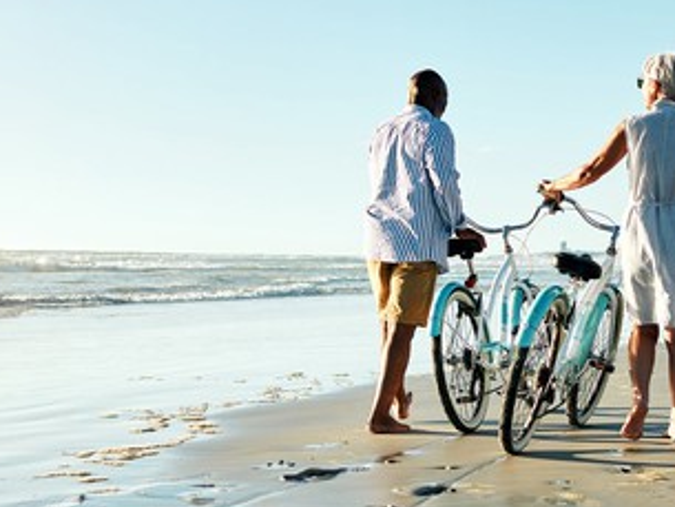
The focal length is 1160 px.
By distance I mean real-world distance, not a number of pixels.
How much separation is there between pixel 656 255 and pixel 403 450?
5.37ft

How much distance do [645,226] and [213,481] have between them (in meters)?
2.59

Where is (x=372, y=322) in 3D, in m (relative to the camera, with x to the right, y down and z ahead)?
(0.52, 1.02, 17.07)

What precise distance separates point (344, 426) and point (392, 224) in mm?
1265

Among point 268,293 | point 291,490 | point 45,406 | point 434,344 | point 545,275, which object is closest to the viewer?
point 291,490

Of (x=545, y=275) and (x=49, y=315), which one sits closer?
(x=49, y=315)

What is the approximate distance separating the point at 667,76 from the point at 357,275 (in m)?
37.7

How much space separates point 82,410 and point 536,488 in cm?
375

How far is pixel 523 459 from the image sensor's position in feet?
18.2

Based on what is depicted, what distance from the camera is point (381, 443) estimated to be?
20.3 feet

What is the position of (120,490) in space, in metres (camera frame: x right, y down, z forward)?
(-0.92, 1.01, 4.86)

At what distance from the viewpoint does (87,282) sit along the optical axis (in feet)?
112

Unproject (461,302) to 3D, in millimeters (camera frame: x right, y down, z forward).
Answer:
(704, 279, 6554)

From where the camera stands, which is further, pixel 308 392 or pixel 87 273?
pixel 87 273

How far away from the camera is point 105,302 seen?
23.4 metres

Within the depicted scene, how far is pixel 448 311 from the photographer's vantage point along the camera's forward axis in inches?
255

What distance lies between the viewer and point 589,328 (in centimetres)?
623

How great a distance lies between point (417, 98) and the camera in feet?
22.1

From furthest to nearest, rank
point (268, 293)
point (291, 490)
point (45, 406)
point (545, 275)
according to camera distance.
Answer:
point (545, 275), point (268, 293), point (45, 406), point (291, 490)

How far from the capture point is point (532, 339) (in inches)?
223

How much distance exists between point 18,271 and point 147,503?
38.2 m

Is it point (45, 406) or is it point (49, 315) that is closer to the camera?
point (45, 406)

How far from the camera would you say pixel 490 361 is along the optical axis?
6455 millimetres
